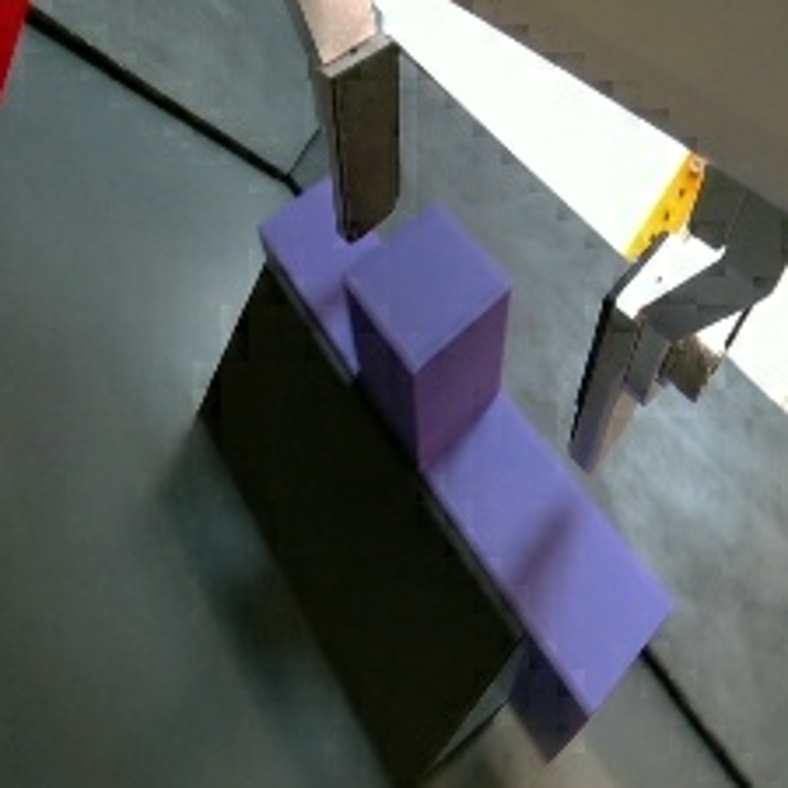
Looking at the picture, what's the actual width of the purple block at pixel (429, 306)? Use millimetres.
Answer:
around 44 mm
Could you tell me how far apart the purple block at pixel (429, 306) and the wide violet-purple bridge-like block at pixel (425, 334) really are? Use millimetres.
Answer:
around 6 mm
